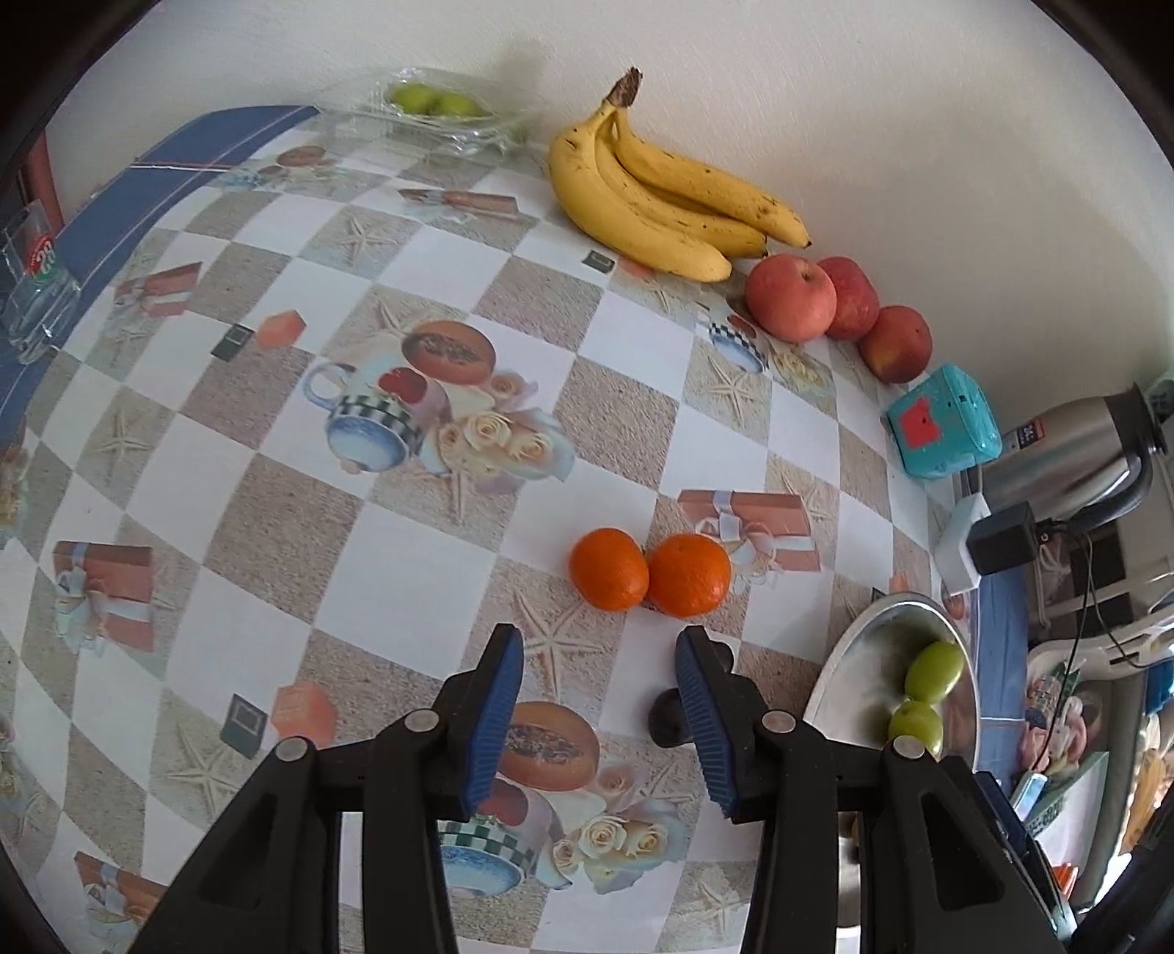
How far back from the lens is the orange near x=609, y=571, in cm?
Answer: 17.8 cm.
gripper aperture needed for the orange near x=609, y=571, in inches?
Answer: 1.2 in.
